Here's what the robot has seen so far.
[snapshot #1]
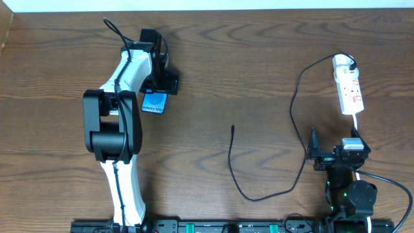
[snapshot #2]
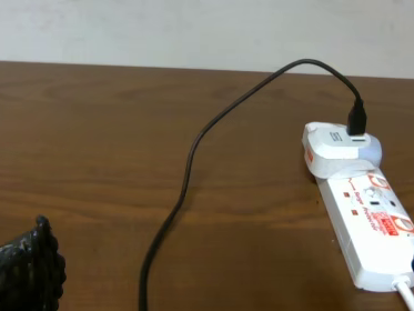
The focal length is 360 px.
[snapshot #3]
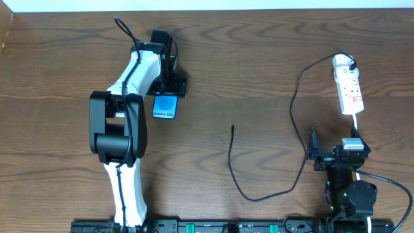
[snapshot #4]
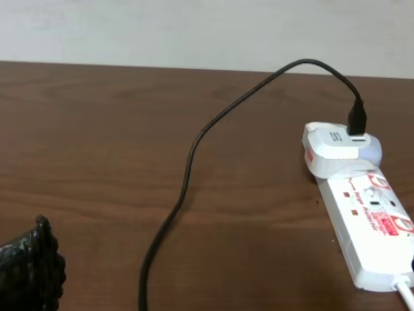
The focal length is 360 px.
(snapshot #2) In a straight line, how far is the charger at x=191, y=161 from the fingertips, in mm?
292
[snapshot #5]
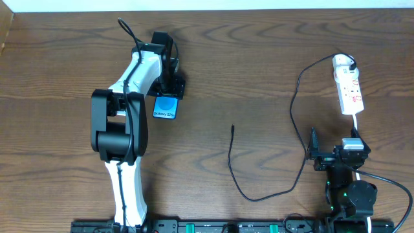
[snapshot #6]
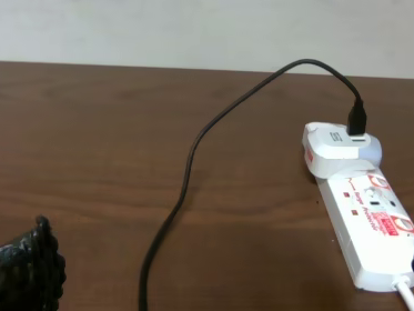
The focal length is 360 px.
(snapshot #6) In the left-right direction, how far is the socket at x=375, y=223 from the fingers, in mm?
114 right
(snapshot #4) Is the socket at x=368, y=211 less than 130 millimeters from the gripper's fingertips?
No
